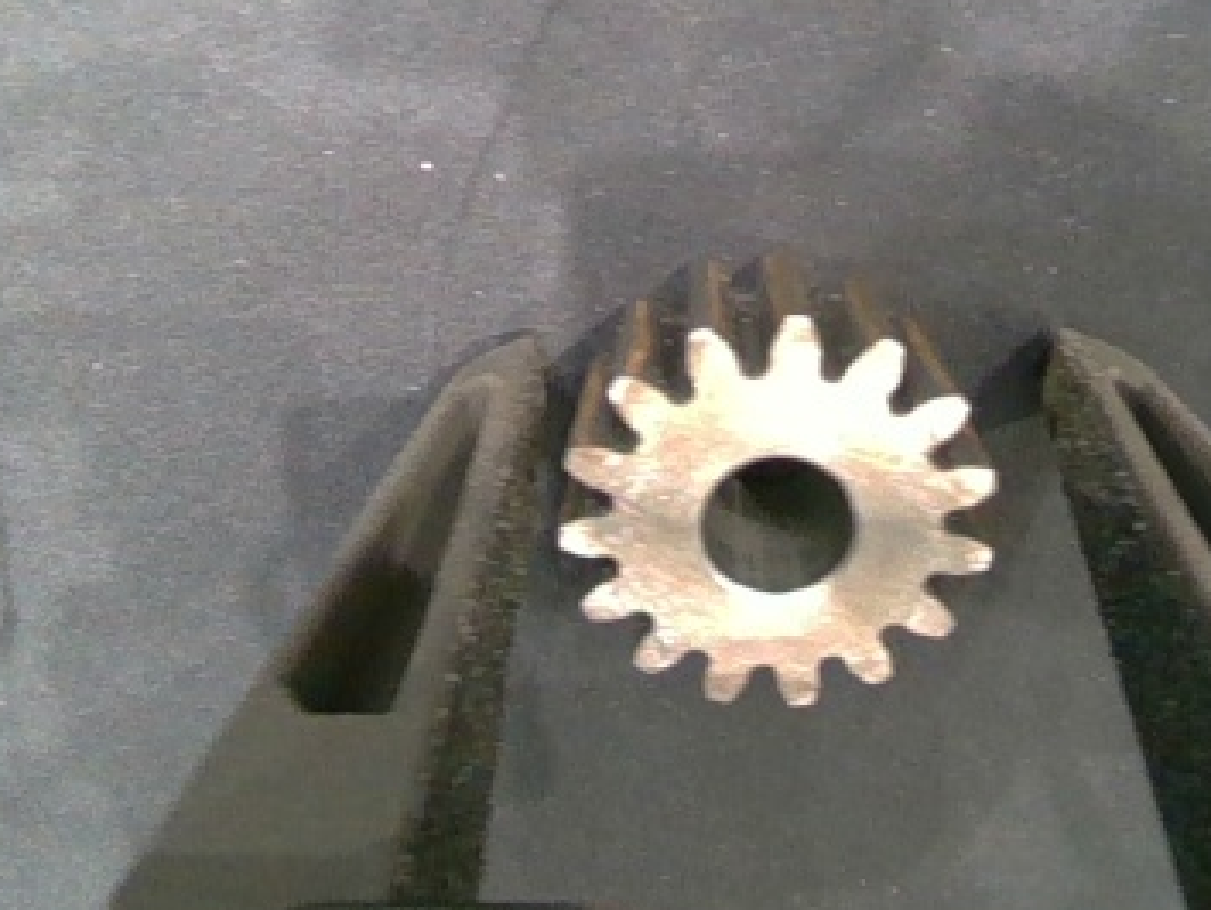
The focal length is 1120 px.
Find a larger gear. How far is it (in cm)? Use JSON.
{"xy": [785, 487], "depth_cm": 11.8}
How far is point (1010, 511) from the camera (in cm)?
13.1
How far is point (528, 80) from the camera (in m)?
0.112
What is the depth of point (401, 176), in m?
0.116
